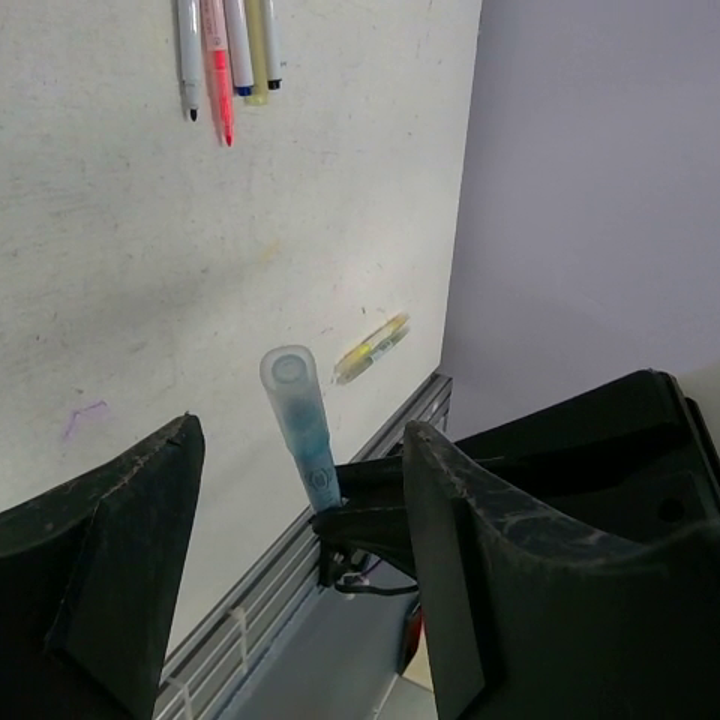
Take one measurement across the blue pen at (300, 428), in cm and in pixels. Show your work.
True size ≈ 1.1 cm
Edge pixels: (282, 432), (325, 424)
Size in pixels = √((325 - 282)² + (432 - 424)²) = 44 px
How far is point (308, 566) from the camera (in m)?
0.556
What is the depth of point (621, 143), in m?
0.658
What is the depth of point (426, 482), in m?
0.114
